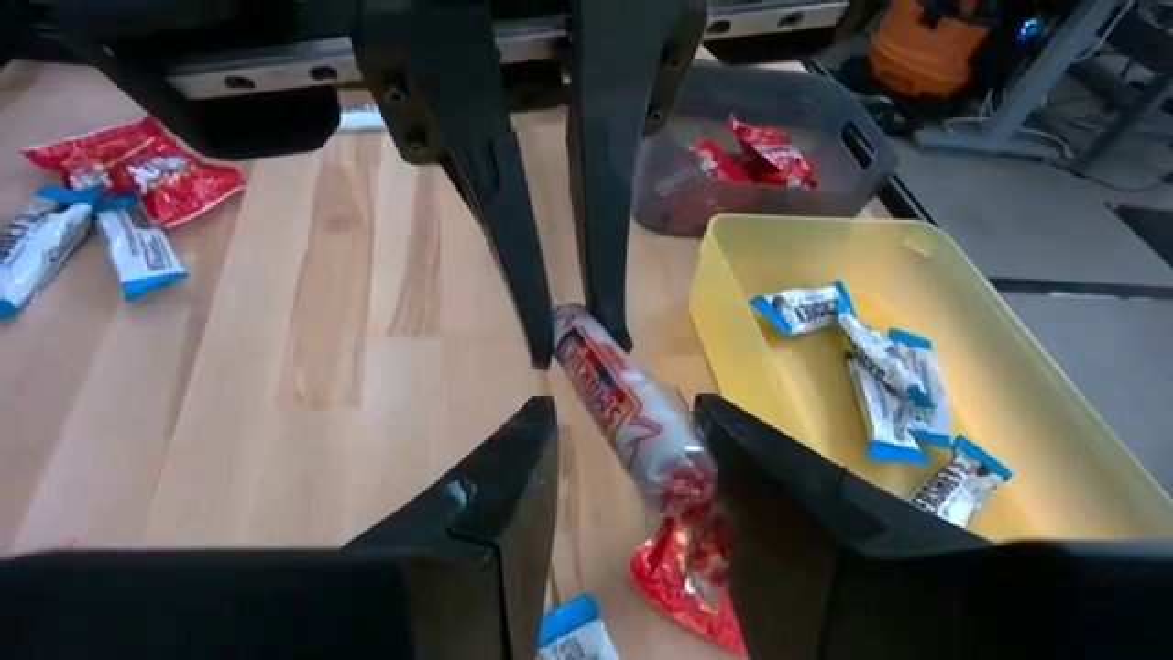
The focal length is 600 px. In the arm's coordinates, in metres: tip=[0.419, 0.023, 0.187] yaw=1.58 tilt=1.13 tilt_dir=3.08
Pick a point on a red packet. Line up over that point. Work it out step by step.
Red packet: pixel (776, 162)
Going straight down, the gripper lands at: (640, 427)
Offset right in the image ≈ 0.176 m
Offset up in the image ≈ 0.382 m
Image right, in the arm's axes = (cos(yaw), sin(yaw)) = (cos(1.58), sin(1.58)) = (-0.009, 1.000)
Image up, in the arm's axes = (-sin(yaw), cos(yaw)) = (-1.000, -0.009)
Move = offset right · image right + offset up · image up = 0.176 · (-0.009, 1.000) + 0.382 · (-1.000, -0.009) = (-0.384, 0.173) m
New position = tip + move = (0.419, 0.023) + (-0.384, 0.173) = (0.035, 0.196) m
Distance to move = √((-0.384)² + 0.173²) = 0.421 m
Lined up already (within 0.02 m)? 0.421 ≥ 0.02, so no
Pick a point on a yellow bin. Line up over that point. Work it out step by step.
Yellow bin: pixel (1082, 494)
Going straight down, the gripper lands at: (640, 427)
Offset right in the image ≈ 0.299 m
Offset up in the image ≈ 0.099 m (measured in the arm's xy plane; from this camera angle, the point appears below the landing spot)
Image right, in the arm's axes = (cos(yaw), sin(yaw)) = (cos(1.58), sin(1.58)) = (-0.009, 1.000)
Image up, in the arm's axes = (-sin(yaw), cos(yaw)) = (-1.000, -0.009)
Move = offset right · image right + offset up · image up = 0.299 · (-0.009, 1.000) + 0.099 · (-1.000, -0.009) = (-0.102, 0.298) m
New position = tip + move = (0.419, 0.023) + (-0.102, 0.298) = (0.317, 0.321) m
Distance to move = √((-0.102)² + 0.298²) = 0.315 m
Lined up already (within 0.02 m)? 0.315 ≥ 0.02, so no
